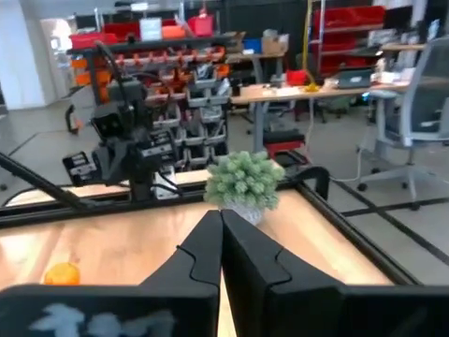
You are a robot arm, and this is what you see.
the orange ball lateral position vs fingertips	203 millimetres to the left
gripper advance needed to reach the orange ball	273 millimetres
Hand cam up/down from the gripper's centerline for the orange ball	Down
